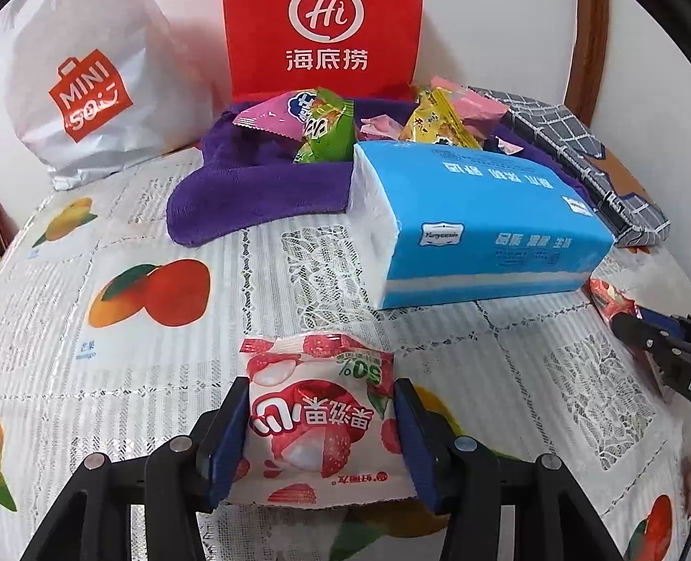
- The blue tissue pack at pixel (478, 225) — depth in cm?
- 11.9 cm.
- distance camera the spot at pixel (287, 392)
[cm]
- 9.7 cm.
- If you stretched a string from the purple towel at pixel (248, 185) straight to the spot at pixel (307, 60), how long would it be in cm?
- 22.9 cm.
